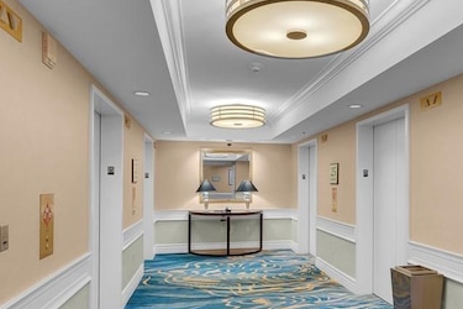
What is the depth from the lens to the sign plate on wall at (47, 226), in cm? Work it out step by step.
Opposite edges: (47, 193), (46, 257)
Actual size across the view ≈ 37.0 cm
Size in the image = √((47 - 46)² + (257 - 193)²) = 64 px
Focal length ≈ 400 px
Distance = focal length · actual size / size in the image = 400 · 37.0 / 64 = 231.2 cm
